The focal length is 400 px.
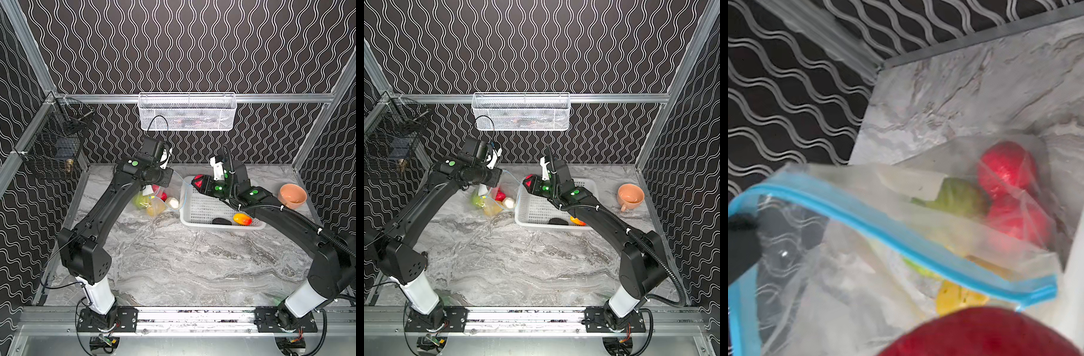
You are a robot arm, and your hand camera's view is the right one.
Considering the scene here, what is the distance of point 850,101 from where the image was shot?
2.574 ft

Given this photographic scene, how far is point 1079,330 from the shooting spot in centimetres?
21.4

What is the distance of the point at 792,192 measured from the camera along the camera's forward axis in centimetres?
16.0

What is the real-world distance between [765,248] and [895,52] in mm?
615

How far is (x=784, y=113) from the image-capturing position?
710 millimetres

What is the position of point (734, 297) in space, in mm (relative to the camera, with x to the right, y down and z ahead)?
(-75, 51, 190)

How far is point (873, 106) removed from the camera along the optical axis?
70.6 centimetres

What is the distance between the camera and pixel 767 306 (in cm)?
19.7

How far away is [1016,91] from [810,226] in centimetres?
34.5

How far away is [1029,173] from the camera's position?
0.377m

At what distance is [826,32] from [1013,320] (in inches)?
28.64

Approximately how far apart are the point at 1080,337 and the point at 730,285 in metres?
0.181

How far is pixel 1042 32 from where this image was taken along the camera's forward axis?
0.464m

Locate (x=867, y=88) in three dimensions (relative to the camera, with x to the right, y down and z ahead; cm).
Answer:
(-6.9, -16.1, 80.7)

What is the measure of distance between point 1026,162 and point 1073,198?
5.5cm

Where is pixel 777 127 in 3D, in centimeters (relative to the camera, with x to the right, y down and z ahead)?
(-20.5, -7.6, 70.3)

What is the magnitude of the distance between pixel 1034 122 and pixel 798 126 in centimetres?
43.7

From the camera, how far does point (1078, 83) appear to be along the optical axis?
1.309 ft
